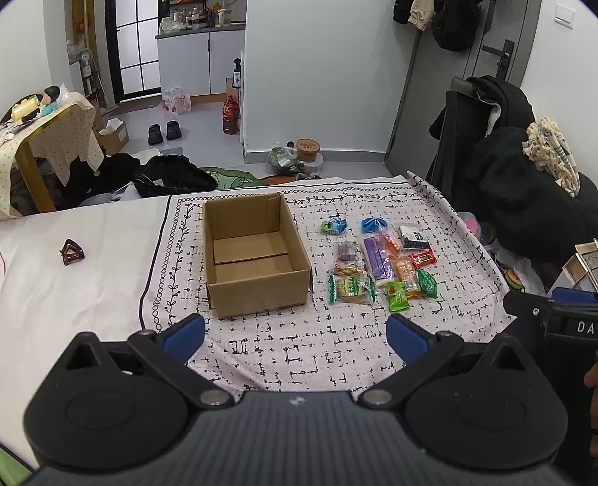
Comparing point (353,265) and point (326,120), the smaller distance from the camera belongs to point (353,265).
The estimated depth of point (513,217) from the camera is 1.7 feet.
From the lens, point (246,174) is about 5.0 feet away.
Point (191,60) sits 6.5 feet from the camera.
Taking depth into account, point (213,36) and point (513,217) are 8.4 feet apart.
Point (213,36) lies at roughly 6.1 feet from the camera.
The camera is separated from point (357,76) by 4.4 feet.
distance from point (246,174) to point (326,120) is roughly 1.9 feet
